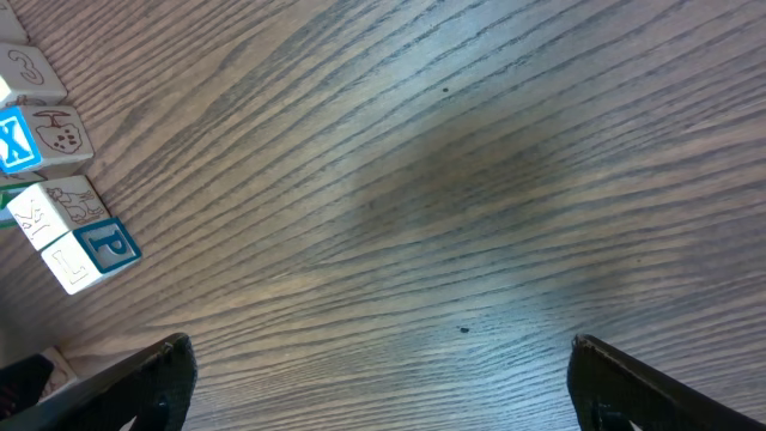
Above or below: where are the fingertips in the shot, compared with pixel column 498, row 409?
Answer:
above
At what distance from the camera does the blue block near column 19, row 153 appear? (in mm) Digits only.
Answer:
202
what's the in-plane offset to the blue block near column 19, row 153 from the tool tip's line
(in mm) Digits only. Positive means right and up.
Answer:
[-189, +16]
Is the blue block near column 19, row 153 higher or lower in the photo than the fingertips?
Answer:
higher
